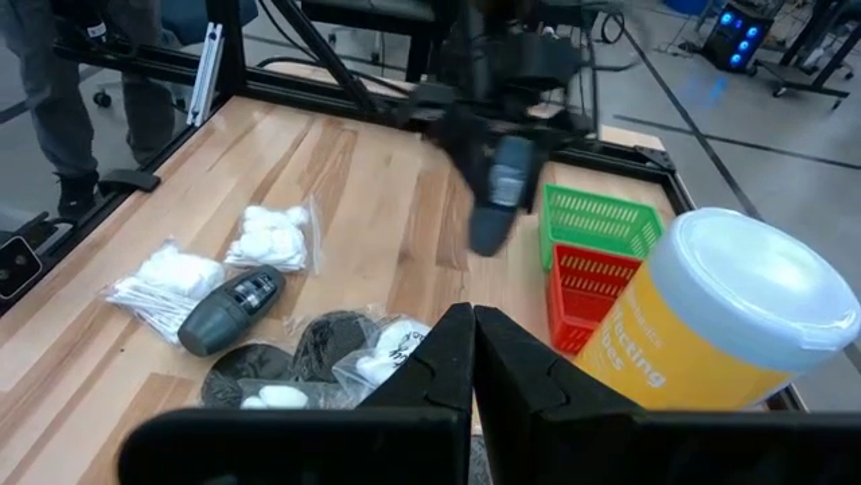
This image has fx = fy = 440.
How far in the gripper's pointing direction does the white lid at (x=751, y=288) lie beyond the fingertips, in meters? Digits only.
0.116

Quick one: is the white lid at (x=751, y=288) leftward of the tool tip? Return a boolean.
false

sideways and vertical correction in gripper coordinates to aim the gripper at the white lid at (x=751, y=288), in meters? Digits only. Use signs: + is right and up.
(0.161, -0.048)

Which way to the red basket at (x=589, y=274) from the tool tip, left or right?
right

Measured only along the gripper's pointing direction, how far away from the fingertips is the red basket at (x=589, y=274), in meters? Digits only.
0.358

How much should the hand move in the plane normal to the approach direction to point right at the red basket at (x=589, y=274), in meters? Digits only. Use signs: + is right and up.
(0.167, -0.149)

